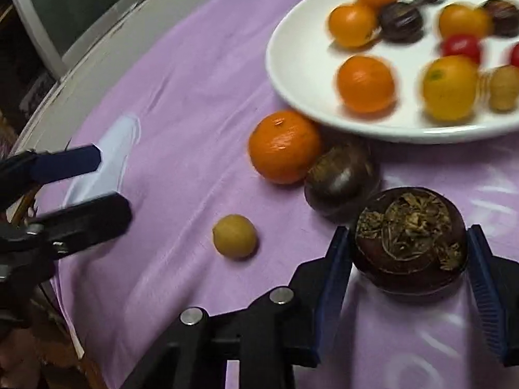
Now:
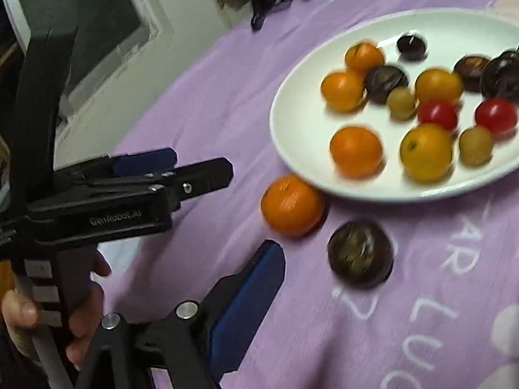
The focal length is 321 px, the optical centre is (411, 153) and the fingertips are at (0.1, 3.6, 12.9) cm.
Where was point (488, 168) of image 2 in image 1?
out of view
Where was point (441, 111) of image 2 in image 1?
[468, 45]
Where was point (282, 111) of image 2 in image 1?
[281, 46]
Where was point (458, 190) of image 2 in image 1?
[489, 131]
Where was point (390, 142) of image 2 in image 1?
[406, 77]
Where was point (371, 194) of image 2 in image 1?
[382, 130]
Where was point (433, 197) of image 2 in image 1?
[459, 138]
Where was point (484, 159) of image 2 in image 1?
[513, 105]
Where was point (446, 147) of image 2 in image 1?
[472, 85]
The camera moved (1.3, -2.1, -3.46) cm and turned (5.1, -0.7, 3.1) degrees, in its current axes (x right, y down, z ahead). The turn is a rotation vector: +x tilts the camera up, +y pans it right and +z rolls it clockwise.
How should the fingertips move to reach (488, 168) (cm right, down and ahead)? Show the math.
Match in image 1: out of view, so can't triangulate
Depth ≈ 21.1 cm
Right of the camera = (x - centre x) · depth / focal length = (488 - 411) · 21.1 / 321 = 5.1 cm
Down from the camera = (y - centre y) · depth / focal length = (168 - 153) · 21.1 / 321 = 1.0 cm
Offset = (right, down, depth) - fingertips = (5.1, 1.0, 21.1) - (0.1, 3.6, 12.9) = (5.0, -2.6, 8.2) cm
Would closing now pinch that exact spot? no
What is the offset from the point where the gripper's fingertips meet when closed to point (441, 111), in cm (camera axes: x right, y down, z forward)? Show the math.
Match in image 1: (468, 45)
Lens distortion: too large to triangulate
Depth ≈ 22.6 cm
Right of the camera = (x - centre x) · depth / focal length = (441 - 411) · 22.6 / 321 = 2.1 cm
Down from the camera = (y - centre y) · depth / focal length = (111 - 153) · 22.6 / 321 = -3.0 cm
Offset = (right, down, depth) - fingertips = (2.1, -3.0, 22.6) - (0.1, 3.6, 12.9) = (2.0, -6.6, 9.7) cm
Would closing now pinch that exact spot? no
